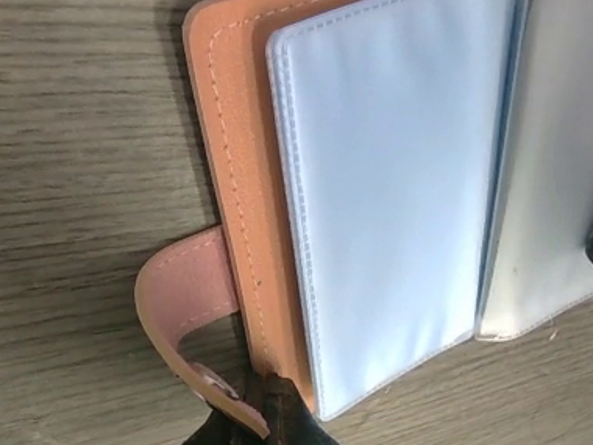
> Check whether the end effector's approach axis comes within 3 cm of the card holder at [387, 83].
no
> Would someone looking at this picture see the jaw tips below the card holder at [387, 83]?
yes
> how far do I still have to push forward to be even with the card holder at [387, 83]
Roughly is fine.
1 in
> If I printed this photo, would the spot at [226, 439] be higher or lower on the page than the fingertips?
lower
